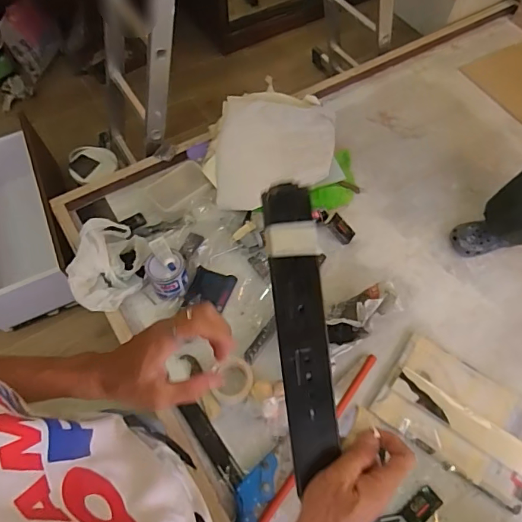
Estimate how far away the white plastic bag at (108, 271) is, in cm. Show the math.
Edges: (107, 219), (107, 312)
Actual size ≈ 24.8 cm
Apparent size = 312 − 219 = 93 px
Focal length ≈ 450 px
Depth = focal length × actual size ÷ apparent size = 450 × 24.8 ÷ 93 = 120.0 cm
